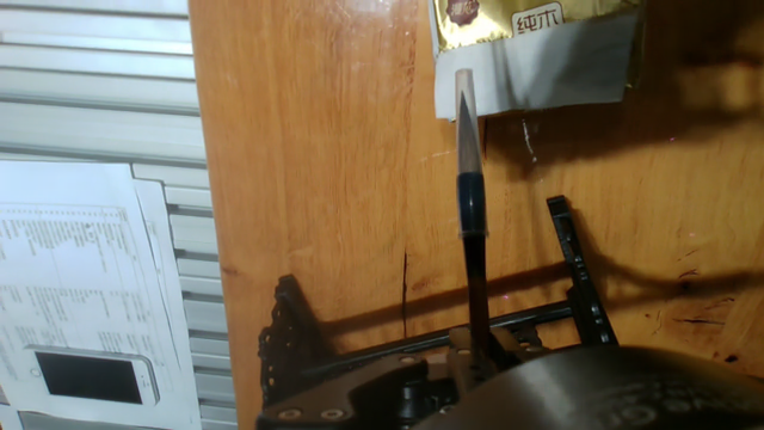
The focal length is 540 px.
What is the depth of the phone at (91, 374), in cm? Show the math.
True size ≈ 13.9 cm
Opposite edges: (30, 369), (155, 381)
Size in the image = √((155 − 30)² + (381 − 369)²) = 126 px
Distance = focal length × true size ÷ size in the image = 540 × 13.9 ÷ 126 = 59.6 cm
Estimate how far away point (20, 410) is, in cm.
61.2
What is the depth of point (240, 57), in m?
0.41
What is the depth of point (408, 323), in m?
0.50
